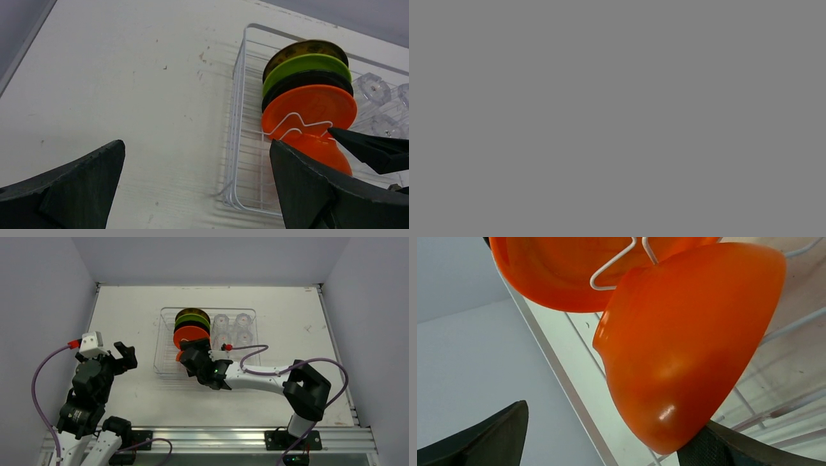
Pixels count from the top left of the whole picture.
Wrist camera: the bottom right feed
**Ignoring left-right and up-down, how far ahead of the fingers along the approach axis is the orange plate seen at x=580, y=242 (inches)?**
3.2 in.

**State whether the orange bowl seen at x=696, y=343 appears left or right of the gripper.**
Right.

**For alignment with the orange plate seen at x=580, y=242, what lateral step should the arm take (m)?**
0.010 m left.

